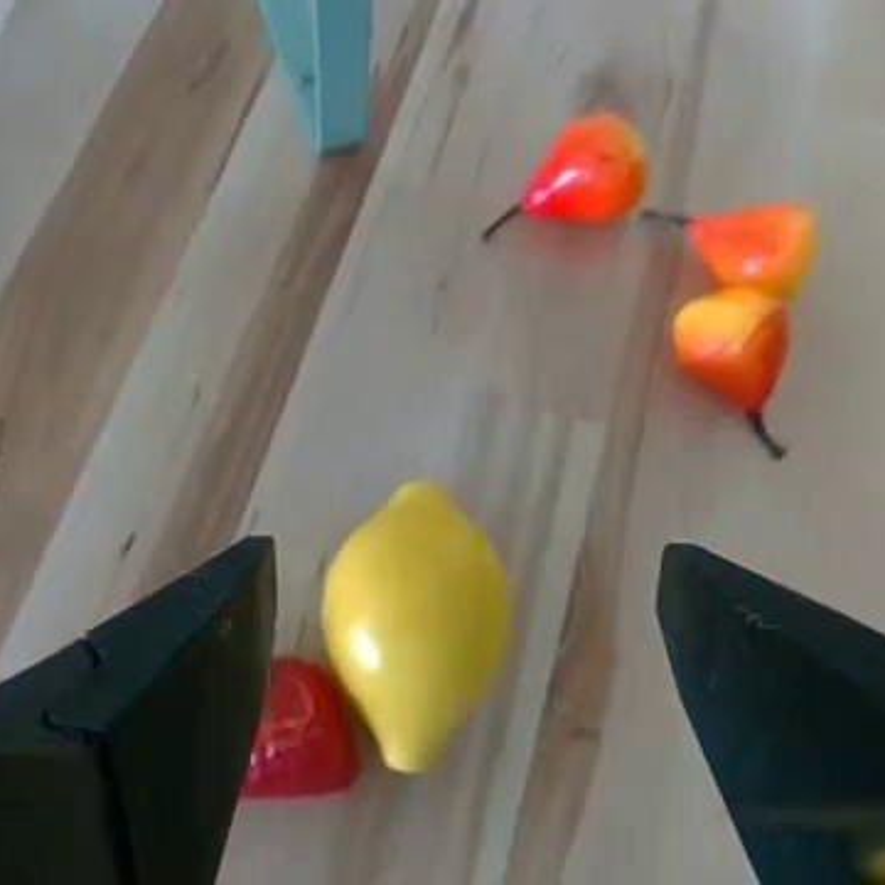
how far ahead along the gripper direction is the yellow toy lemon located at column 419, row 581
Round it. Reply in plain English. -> Along the gripper's pointing direction, the yellow toy lemon located at column 419, row 581 lies ahead of the fingertips by 5 centimetres.
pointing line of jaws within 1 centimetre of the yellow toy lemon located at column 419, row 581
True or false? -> False
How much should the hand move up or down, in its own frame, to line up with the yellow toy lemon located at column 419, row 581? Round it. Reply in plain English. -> The gripper's vertical error to the yellow toy lemon located at column 419, row 581, expressed in its own frame, is 3 centimetres down.
